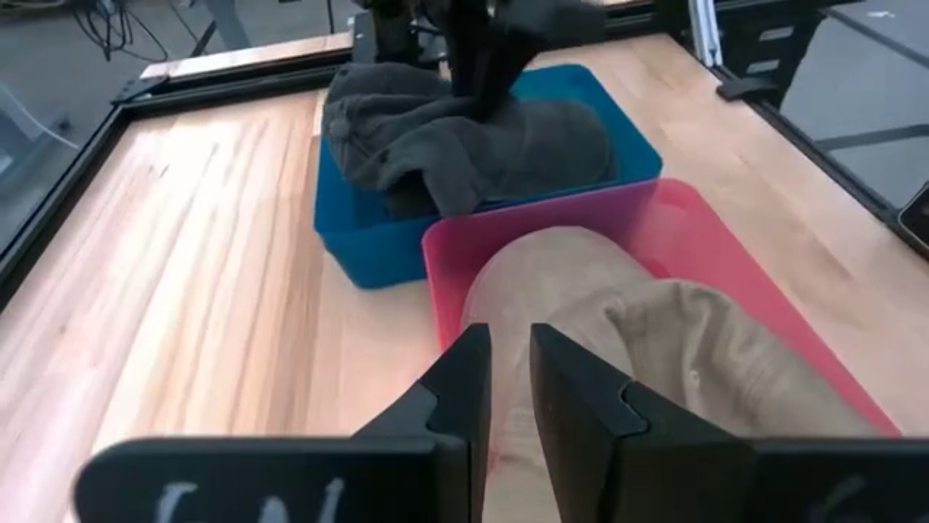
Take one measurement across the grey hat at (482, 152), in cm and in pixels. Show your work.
Real size ≈ 22.4 cm
Opposite edges: (324, 118), (606, 179)
Size in pixels = sqrt((606 - 324)^2 + (179 - 118)^2) = 289 px
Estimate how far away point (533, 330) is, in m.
0.10
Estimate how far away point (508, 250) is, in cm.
31.6
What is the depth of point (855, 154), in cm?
174.7
